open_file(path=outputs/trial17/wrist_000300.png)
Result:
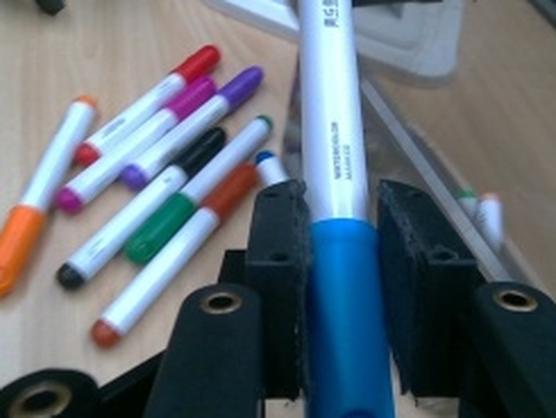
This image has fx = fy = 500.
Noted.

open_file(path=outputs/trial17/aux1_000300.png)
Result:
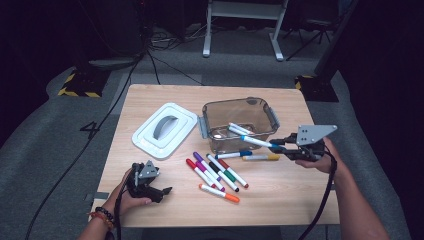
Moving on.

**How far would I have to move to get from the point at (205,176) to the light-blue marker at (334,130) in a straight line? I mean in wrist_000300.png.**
6.4 in

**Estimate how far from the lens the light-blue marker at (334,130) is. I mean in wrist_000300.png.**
5.7 in

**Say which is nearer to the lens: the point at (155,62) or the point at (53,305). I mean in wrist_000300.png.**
The point at (53,305)

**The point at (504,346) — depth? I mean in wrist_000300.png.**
2.4 in

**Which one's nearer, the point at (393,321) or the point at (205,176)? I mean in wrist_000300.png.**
The point at (393,321)

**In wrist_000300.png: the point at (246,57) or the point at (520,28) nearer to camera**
The point at (520,28)

